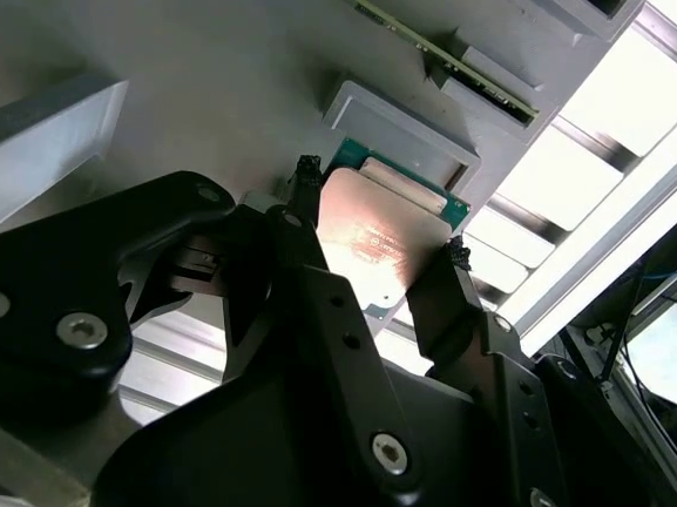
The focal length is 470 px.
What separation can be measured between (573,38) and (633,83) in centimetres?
3.4

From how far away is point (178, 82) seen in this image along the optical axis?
16.7 centimetres

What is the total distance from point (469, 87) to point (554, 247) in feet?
0.32

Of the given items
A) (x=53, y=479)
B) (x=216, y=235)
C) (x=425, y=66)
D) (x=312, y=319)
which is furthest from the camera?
(x=425, y=66)

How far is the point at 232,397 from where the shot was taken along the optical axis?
0.227 ft

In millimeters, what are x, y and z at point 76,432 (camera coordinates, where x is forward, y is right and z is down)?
(62, -35, 24)

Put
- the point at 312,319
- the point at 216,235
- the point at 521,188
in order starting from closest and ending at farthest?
the point at 312,319 < the point at 216,235 < the point at 521,188

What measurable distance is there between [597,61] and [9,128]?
182mm

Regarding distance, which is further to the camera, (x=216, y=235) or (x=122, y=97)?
(x=122, y=97)

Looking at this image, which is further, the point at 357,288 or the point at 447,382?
the point at 357,288

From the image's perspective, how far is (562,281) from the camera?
0.719 ft

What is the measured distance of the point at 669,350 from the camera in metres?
1.19

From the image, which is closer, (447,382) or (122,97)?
(447,382)

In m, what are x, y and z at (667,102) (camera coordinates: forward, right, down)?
(0.174, 0.124, -0.057)

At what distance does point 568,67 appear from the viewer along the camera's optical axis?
0.528ft

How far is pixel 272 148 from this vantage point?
0.18 metres

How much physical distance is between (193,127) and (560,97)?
13.5 centimetres

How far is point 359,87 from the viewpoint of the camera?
0.15 metres

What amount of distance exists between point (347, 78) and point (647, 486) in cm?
13.8

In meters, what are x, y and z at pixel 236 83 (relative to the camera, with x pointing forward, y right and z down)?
(0.167, -0.037, -0.061)

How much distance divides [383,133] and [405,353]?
5.00 inches

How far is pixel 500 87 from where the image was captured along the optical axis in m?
0.14

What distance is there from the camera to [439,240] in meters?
0.15
